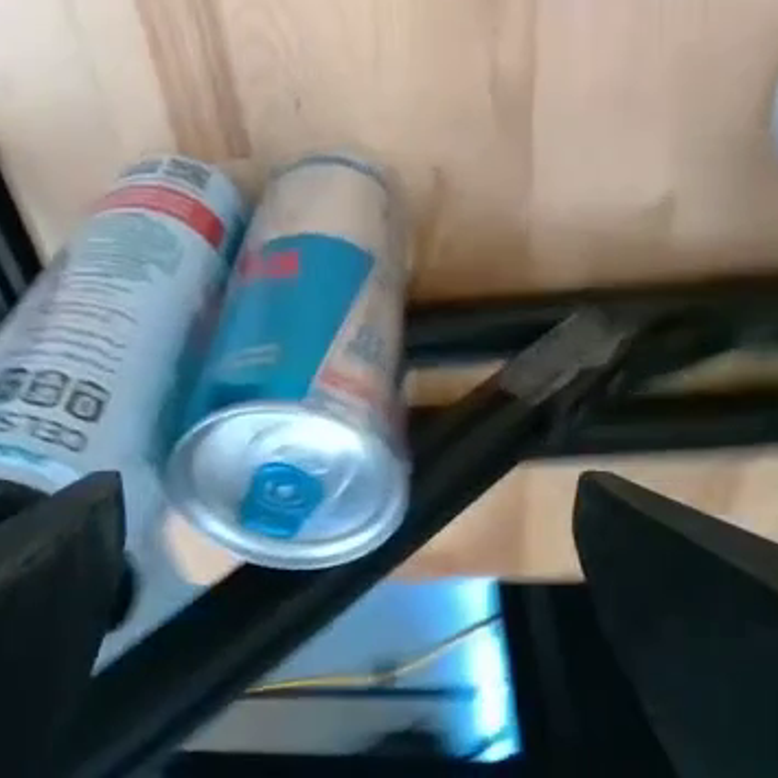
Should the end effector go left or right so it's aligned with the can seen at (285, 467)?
left

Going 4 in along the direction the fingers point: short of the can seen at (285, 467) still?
no

